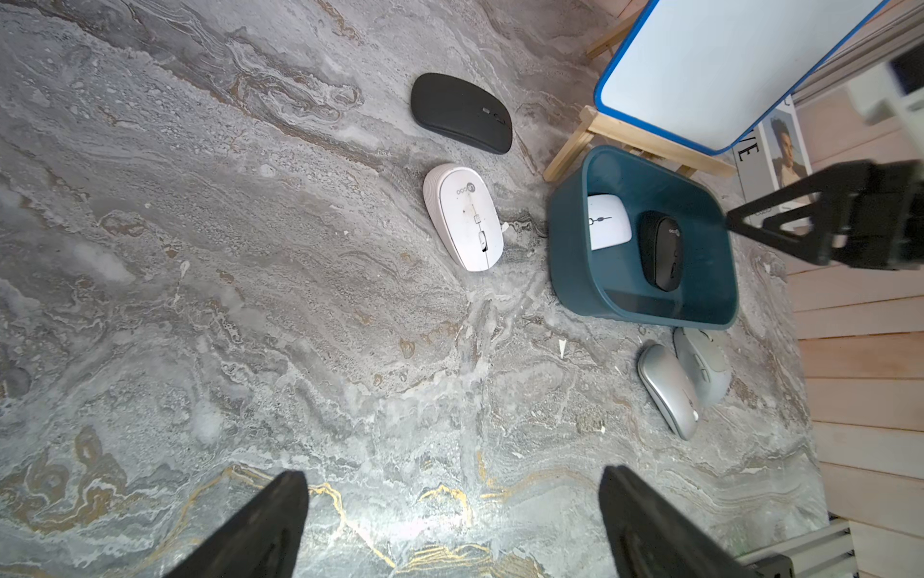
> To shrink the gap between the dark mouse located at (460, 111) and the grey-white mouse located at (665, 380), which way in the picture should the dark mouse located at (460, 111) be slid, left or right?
right
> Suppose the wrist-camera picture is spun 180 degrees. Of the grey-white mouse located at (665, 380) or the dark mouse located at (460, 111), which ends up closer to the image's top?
the grey-white mouse
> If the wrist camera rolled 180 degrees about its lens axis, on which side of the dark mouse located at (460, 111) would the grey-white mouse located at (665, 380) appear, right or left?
left
